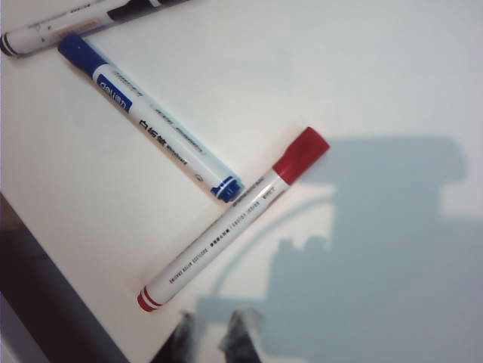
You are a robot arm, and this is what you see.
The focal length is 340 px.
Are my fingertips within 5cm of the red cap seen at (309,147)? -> no
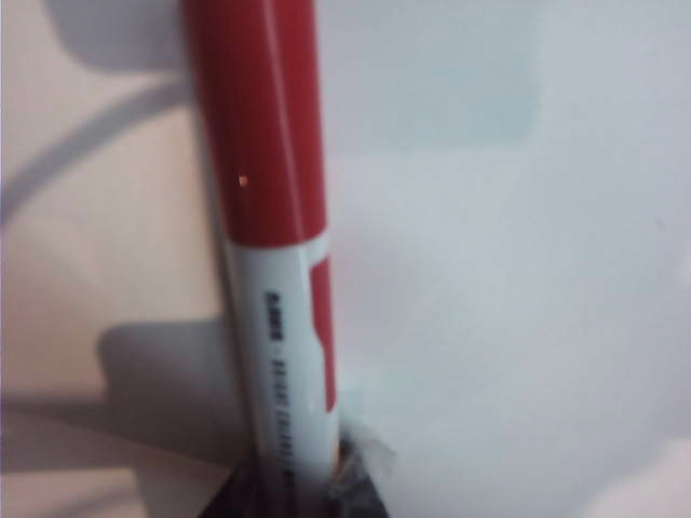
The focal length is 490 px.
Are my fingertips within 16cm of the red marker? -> yes
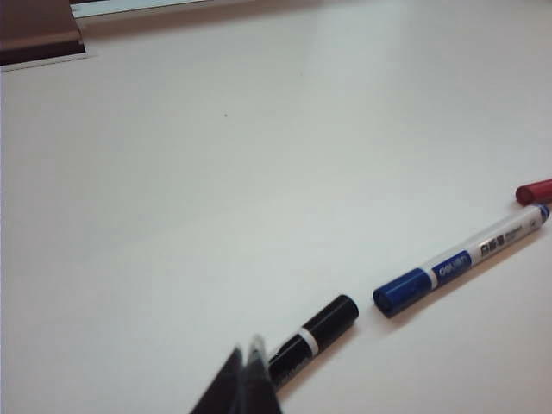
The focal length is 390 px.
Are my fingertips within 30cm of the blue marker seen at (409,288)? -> yes
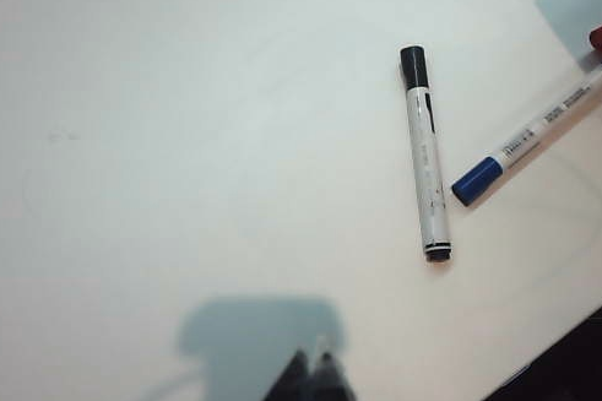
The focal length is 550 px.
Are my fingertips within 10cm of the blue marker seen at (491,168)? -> no
